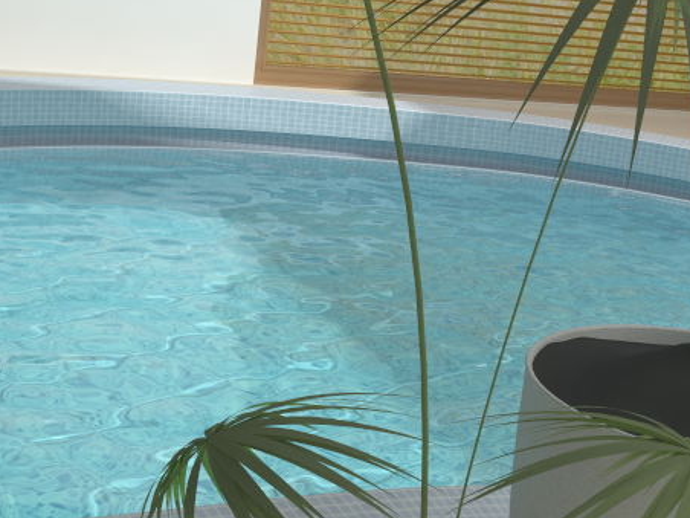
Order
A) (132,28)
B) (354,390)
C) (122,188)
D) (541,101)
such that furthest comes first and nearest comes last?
(541,101) → (132,28) → (122,188) → (354,390)

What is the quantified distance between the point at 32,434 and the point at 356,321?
1657 millimetres

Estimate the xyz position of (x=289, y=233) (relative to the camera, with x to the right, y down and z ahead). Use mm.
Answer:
(-264, -124, 6516)

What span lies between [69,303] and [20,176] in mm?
2003

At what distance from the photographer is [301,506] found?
1550mm

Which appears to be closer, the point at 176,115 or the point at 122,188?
the point at 122,188

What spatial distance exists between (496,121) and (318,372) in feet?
13.3

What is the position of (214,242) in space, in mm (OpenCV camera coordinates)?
(-590, -77, 6210)

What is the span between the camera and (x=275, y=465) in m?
3.97

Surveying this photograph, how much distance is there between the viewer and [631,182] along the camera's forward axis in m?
8.53

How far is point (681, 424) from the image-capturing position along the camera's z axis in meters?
2.15

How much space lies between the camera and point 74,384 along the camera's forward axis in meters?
4.41

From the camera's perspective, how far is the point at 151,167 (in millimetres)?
7531

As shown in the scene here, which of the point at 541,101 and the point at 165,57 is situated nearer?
the point at 165,57

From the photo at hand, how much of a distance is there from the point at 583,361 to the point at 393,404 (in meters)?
2.17

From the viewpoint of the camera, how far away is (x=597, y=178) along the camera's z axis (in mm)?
8583

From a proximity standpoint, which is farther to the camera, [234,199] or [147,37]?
[147,37]

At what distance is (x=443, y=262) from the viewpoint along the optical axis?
6331mm

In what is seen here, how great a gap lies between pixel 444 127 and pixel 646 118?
212 centimetres

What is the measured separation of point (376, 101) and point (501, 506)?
18.6 ft

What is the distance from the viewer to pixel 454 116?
8.42 meters

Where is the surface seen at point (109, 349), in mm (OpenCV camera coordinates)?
(-811, 311, 4745)

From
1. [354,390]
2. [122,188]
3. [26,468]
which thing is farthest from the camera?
[122,188]
